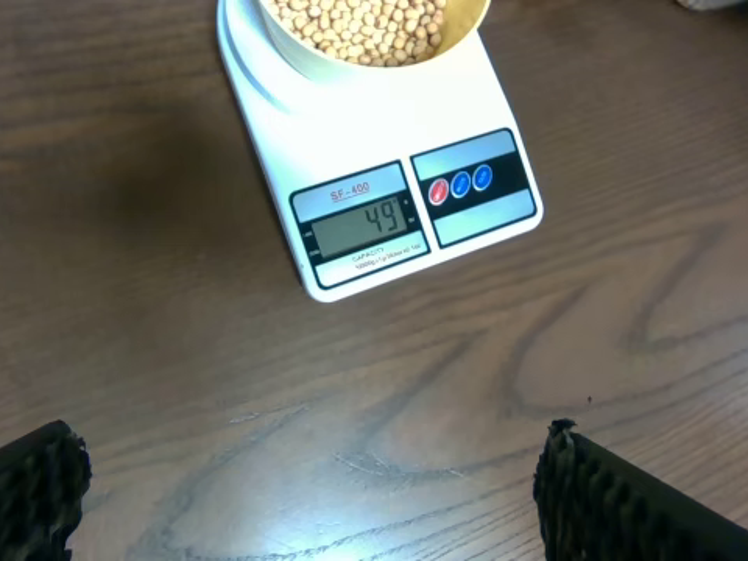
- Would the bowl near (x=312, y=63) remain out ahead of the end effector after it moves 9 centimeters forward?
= Yes.
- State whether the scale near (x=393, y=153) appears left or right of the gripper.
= right
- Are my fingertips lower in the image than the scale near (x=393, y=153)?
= Yes.
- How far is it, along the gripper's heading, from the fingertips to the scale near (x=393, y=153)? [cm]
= 21.4
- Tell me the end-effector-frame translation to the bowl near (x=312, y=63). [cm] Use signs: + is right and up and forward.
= -0.3, 6.0, 18.3
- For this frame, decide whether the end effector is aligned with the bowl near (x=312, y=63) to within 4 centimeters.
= No.
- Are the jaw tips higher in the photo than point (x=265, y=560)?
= Yes.
